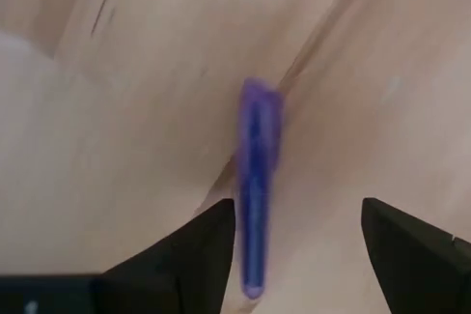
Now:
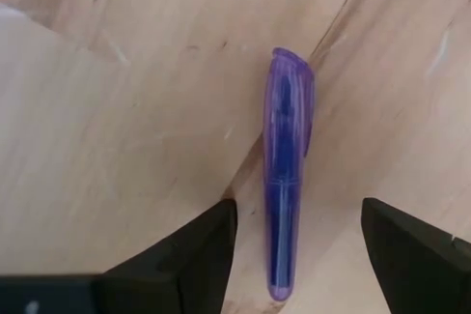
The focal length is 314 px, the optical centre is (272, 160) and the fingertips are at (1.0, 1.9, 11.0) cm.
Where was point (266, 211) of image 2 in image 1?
[240, 218]
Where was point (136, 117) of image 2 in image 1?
[125, 134]
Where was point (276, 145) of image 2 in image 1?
[248, 162]
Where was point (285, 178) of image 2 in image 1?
[257, 189]
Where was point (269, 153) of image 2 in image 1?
[242, 168]
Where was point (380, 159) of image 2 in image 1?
[344, 169]
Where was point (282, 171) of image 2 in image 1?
[254, 184]
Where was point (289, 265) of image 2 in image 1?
[260, 266]
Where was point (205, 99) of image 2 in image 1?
[186, 120]
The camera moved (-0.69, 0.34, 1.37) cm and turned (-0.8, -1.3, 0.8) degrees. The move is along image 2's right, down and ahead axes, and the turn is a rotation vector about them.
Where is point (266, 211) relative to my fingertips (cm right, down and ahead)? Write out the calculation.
Same point in image 1: (240, 218)
Lens distortion: small
Without the rotation = (240, 218) rotated by (0.8, 1.3, -0.8) degrees = (248, 214)
Shift in x = 248 - 266 = -18 px
Pixels from centre = 248 - 272 = -24 px
Depth = (focal length * move right - pixels from centre * move ahead) / shift = (314 * (-0.69) - (-24) * 1.37) / (-18) = (-216.66 - (-32.88)) / (-18) = -183.78 / (-18) = 10.2 cm
Right of the camera = (x - centre x) * depth / focal length = (266 - 272) * 10.2 / 314 = -0.2 cm
Down from the camera = (y - centre y) * depth / focal length = (211 - 160) * 10.2 / 314 = 1.7 cm
From the fingertips = (right, down, depth) - fingertips = (-0.2, 1.7, 10.2) - (1.0, 1.9, 11.0) = (-1.2, -0.2, -0.8) cm
Between the fingers? yes
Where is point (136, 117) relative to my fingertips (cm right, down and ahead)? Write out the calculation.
Same point in image 1: (125, 134)
Lens distortion: small
Without the rotation = (125, 134) rotated by (0.8, 1.3, -0.8) degrees = (133, 132)
Shift in y = 132 - 117 = 15 px
Pixels from centre = 132 - 160 = -28 px
Depth = (focal length * move down - pixels from centre * move ahead) / shift = (314 * 0.34 - (-28) * 1.37) / 15 = (106.76 - (-38.36)) / 15 = 145.12 / 15 = 9.7 cm
Right of the camera = (x - centre x) * depth / focal length = (136 - 272) * 9.7 / 314 = -4.2 cm
Down from the camera = (y - centre y) * depth / focal length = (117 - 160) * 9.7 / 314 = -1.3 cm
From the fingertips = (right, down, depth) - fingertips = (-4.2, -1.3, 9.7) - (1.0, 1.9, 11.0) = (-5.2, -3.2, -1.3) cm
Between the fingers? no
